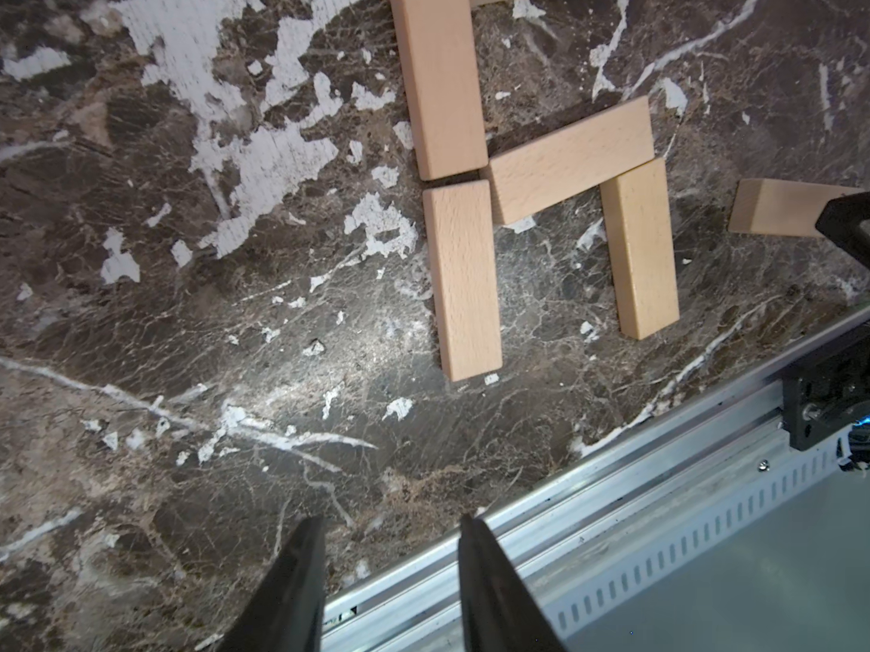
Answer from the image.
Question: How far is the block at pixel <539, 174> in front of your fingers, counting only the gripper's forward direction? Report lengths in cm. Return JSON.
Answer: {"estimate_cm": 13.4}

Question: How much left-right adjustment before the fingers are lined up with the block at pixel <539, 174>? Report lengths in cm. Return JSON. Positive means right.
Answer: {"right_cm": 6.8}

